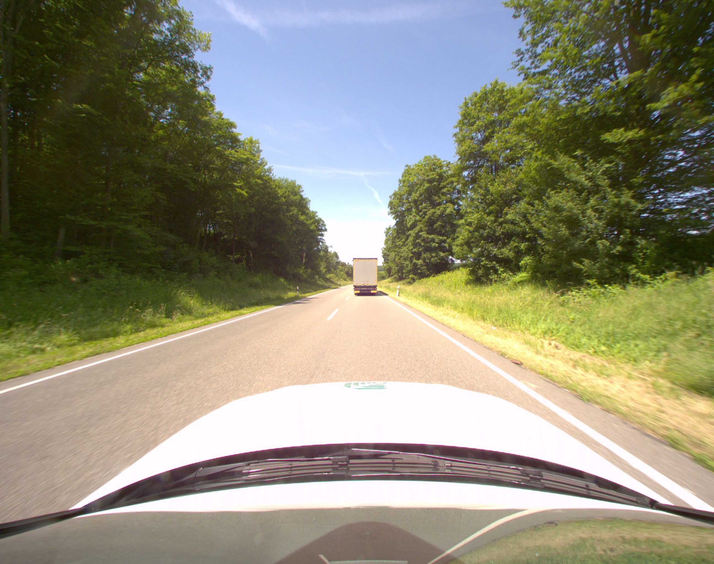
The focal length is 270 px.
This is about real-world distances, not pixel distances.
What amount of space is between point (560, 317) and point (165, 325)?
13.1 metres

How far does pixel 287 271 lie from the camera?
208 ft

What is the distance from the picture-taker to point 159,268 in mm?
21008

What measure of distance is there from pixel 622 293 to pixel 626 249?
214 cm

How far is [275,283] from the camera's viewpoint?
36190 mm

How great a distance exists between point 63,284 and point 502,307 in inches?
740

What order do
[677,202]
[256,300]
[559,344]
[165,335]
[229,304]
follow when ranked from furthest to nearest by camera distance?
1. [256,300]
2. [229,304]
3. [677,202]
4. [165,335]
5. [559,344]

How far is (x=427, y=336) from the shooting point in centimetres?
737

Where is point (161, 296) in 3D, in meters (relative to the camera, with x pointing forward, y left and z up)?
(14.34, 10.74, -0.84)

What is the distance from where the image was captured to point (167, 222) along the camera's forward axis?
30776mm

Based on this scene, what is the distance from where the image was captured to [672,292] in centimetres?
675

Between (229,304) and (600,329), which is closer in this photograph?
(600,329)

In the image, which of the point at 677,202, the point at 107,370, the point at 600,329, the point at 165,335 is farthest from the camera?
the point at 677,202

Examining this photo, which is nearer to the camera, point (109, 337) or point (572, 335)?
point (572, 335)

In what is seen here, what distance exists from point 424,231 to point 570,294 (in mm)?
32254

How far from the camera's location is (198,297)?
53.8ft

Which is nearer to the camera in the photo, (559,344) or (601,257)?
(559,344)

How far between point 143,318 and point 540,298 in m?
15.9

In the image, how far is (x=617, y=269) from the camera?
8979 mm

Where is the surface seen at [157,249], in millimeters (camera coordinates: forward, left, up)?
(17760, 13558, 2046)

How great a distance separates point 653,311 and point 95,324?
629 inches

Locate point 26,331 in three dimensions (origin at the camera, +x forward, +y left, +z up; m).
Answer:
(7.60, 9.56, -1.45)

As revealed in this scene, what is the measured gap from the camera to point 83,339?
750 centimetres
